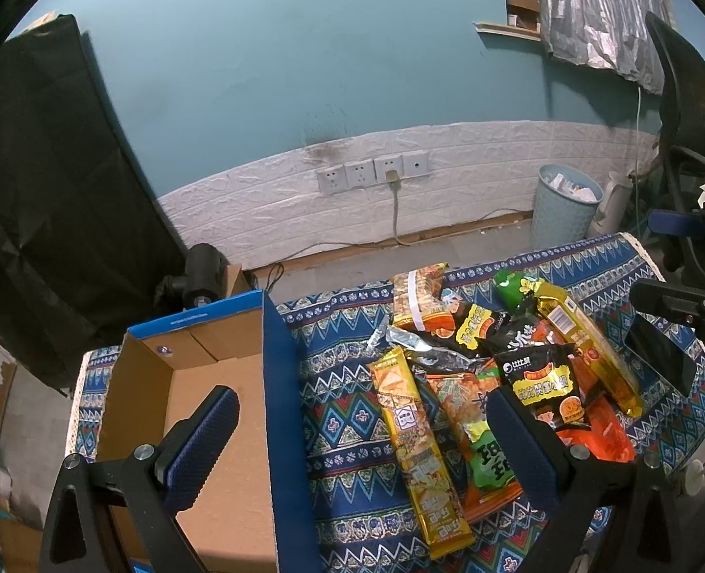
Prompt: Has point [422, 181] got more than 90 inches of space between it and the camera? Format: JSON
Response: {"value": false}

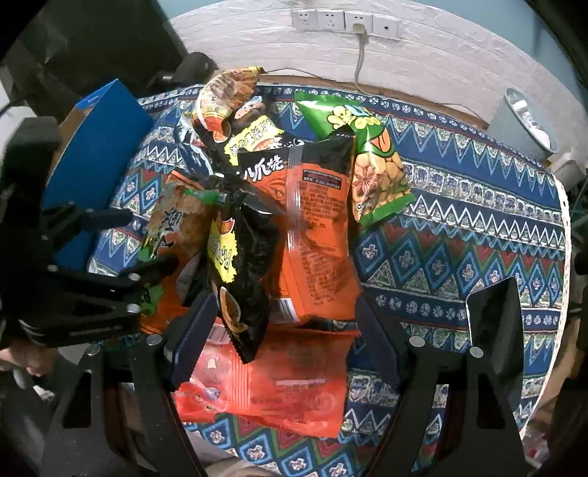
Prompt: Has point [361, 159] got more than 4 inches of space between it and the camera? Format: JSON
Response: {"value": true}

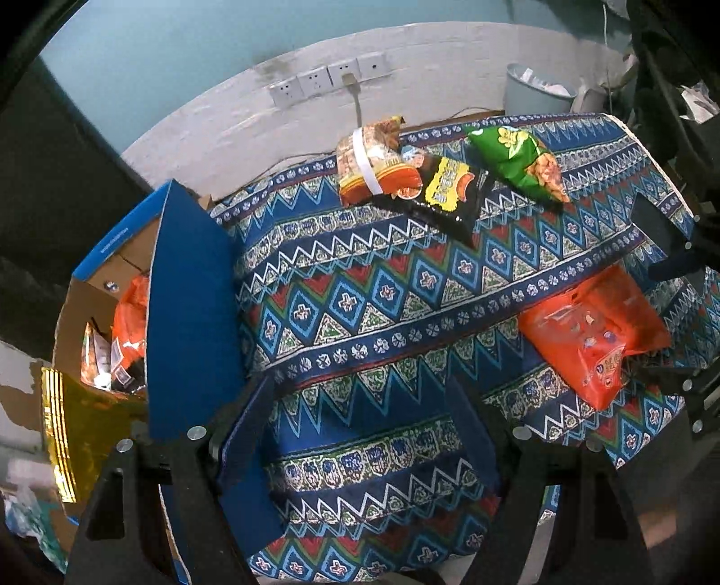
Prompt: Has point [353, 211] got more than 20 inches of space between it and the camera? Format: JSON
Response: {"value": false}

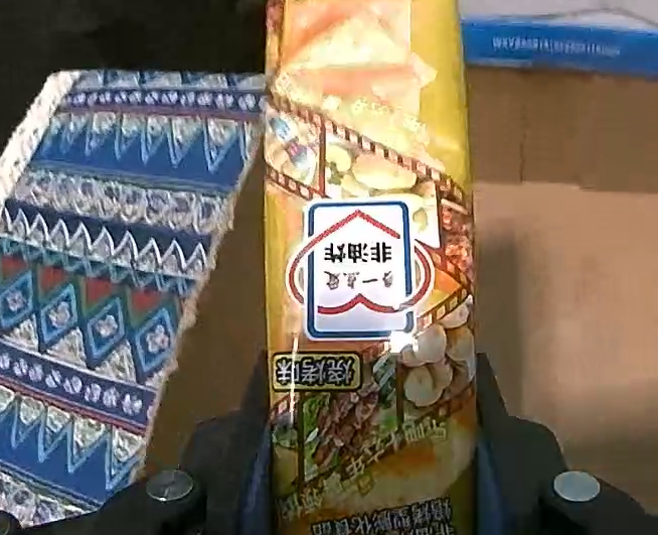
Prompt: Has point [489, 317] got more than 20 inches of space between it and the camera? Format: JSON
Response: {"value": false}

